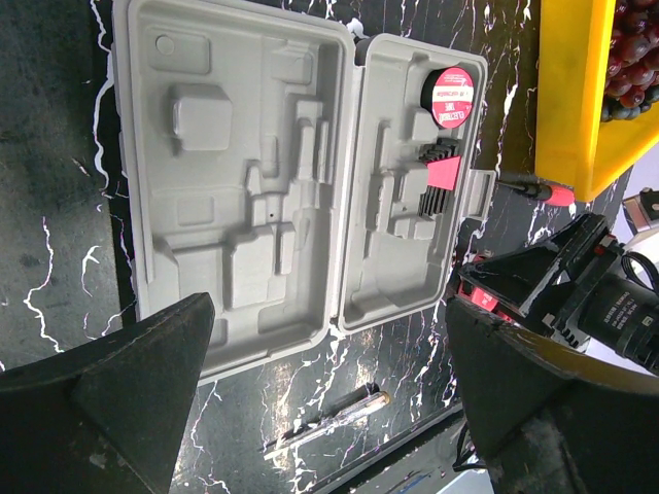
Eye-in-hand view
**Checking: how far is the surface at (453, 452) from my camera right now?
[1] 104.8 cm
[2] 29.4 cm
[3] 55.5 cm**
[3]

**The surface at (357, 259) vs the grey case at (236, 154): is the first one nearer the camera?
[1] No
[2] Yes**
[1]

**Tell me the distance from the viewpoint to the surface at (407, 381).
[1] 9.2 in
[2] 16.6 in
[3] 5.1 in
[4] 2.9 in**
[2]

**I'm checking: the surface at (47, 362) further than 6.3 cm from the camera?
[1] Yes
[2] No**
[1]

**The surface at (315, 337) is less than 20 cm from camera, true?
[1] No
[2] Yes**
[1]

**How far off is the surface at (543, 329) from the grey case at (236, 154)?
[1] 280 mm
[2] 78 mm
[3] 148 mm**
[1]

